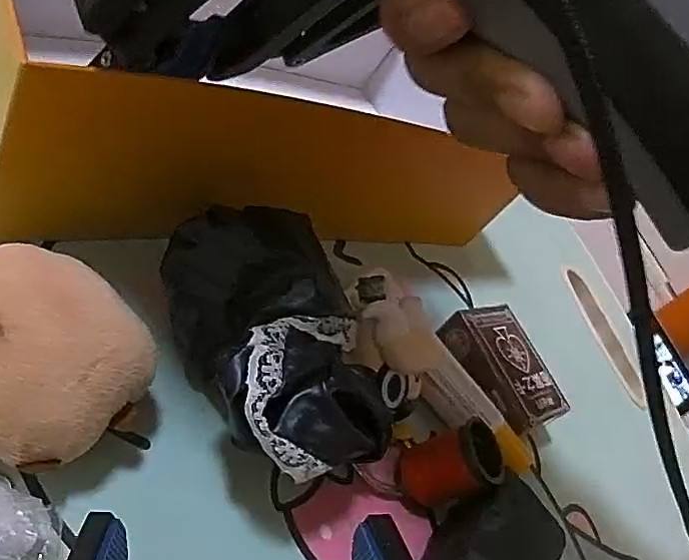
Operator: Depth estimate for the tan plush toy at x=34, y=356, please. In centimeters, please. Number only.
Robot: 11.9
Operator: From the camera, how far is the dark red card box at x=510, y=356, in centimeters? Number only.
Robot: 24.5
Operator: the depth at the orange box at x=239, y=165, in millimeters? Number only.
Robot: 189
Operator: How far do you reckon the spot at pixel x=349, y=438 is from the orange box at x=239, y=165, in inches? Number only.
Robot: 3.6
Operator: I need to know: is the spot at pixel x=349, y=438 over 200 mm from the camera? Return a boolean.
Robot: false
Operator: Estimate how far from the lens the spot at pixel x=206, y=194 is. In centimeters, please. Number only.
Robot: 19.5
